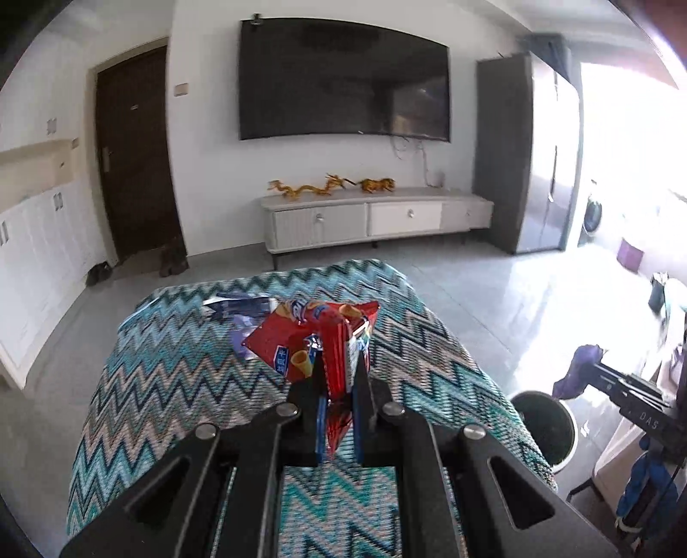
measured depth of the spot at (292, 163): 5.2 ft
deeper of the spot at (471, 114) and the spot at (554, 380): the spot at (471, 114)
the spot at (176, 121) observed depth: 3.9 ft
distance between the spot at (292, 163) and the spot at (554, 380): 6.2 ft
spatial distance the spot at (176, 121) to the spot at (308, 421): 6.2 ft
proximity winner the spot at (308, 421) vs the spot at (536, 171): the spot at (308, 421)
